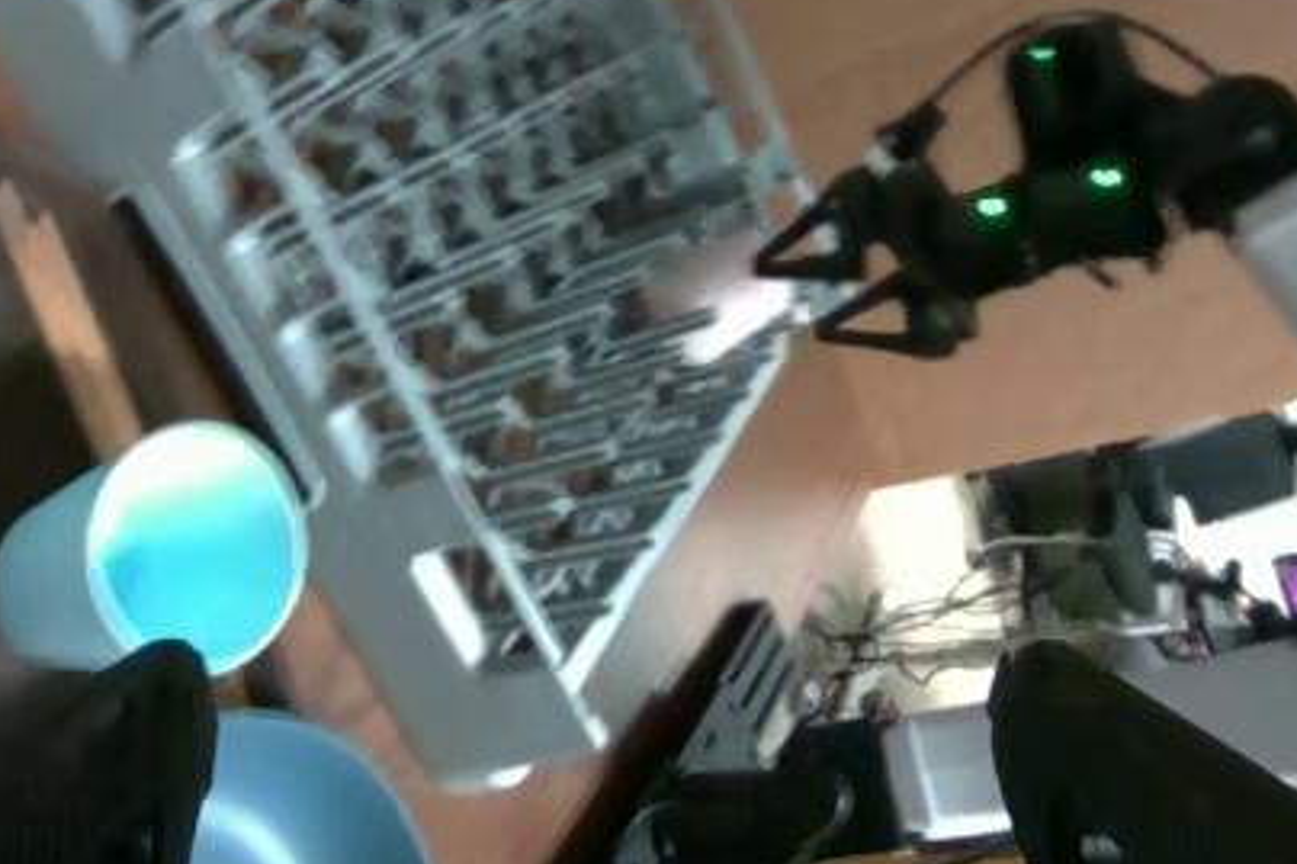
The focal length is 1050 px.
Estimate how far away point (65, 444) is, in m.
0.38
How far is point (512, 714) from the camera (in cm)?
44.9
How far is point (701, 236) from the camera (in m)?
0.68
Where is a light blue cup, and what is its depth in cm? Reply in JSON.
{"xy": [158, 554], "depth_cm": 38.0}
